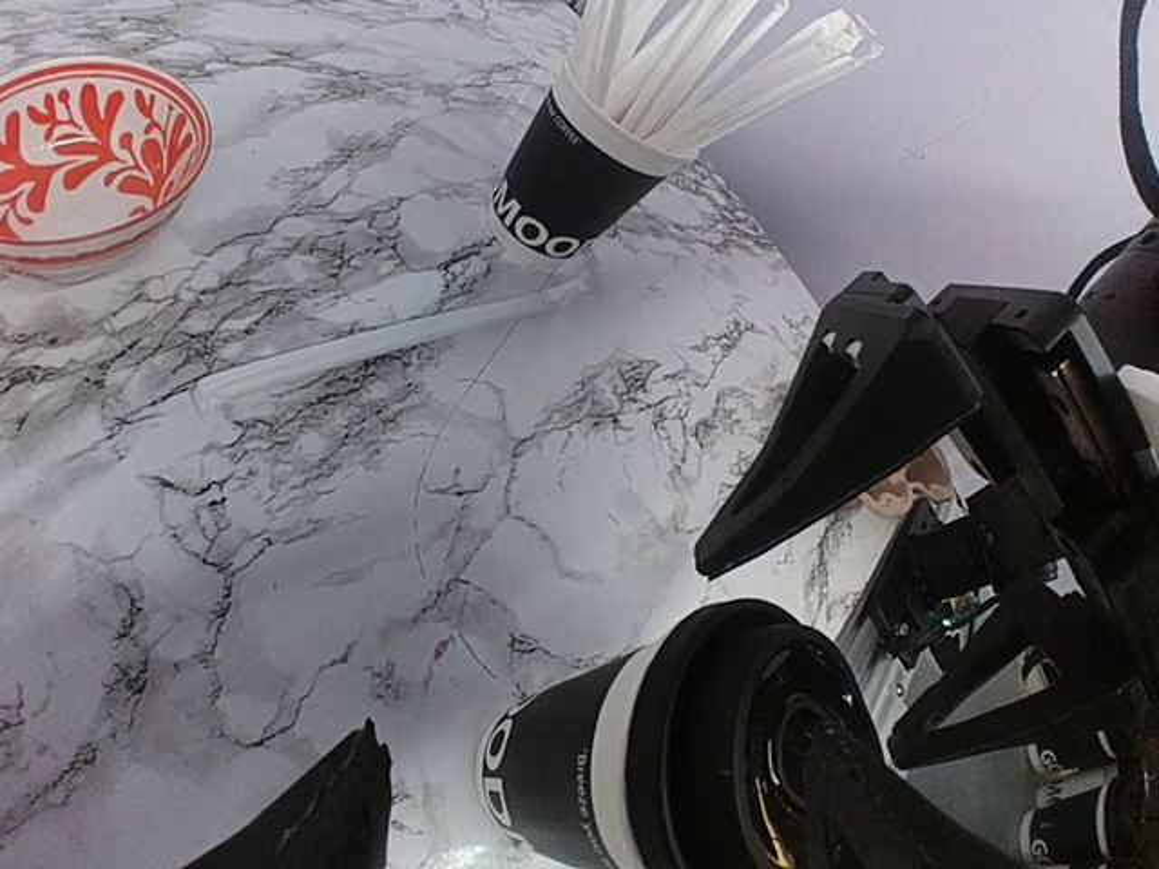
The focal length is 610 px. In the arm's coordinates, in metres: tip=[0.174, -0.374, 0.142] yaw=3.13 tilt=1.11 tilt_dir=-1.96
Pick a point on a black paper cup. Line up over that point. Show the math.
Black paper cup: at (582, 171)
Spot straight below the gripper: (374, 764)
Gap right in the picture ≈ 0.034 m
Gap up in the picture ≈ 0.265 m
Picture right, in the arm's axes = (cos(yaw), sin(yaw)) = (cos(3.13), sin(3.13)) = (-1.000, 0.012)
Picture up, in the arm's axes = (-sin(yaw), cos(yaw)) = (-0.012, -1.000)
Move = gap right × picture right + gap up × picture up = 0.034 × (-1.000, 0.012) + 0.265 × (-0.012, -1.000) = (-0.037, -0.265) m
Target = tip + move = (0.174, -0.374) + (-0.037, -0.265) = (0.137, -0.639) m
Distance to move = √((-0.037)² + (-0.265)²) = 0.268 m
Lined up already (within 0.02 m)? 0.268 ≥ 0.02, so no
